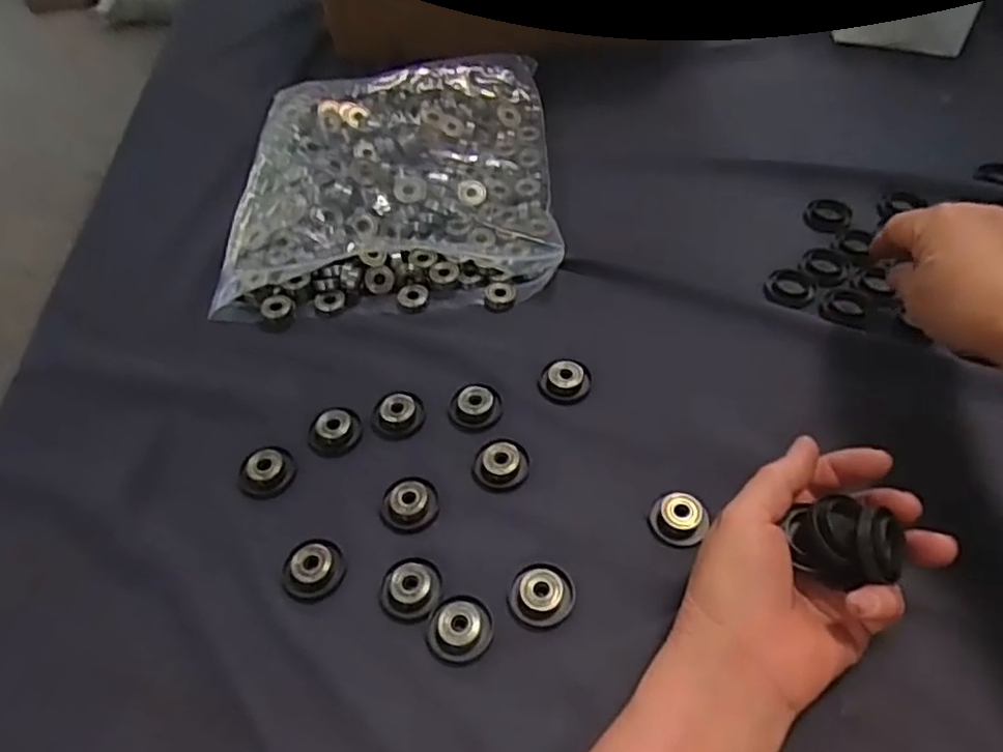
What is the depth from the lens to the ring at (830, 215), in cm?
54.5
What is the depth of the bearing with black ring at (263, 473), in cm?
42.5
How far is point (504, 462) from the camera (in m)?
0.409
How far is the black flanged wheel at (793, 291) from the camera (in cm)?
49.7
